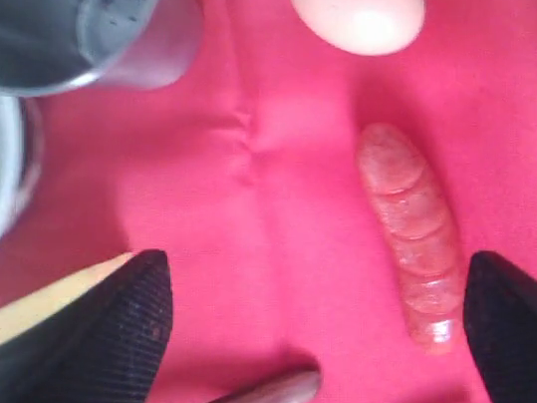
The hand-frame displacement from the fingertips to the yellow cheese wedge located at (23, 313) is 11.1 cm to the left, 4.9 cm down and 5.3 cm forward.
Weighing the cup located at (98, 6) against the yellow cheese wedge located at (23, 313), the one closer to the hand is the yellow cheese wedge.
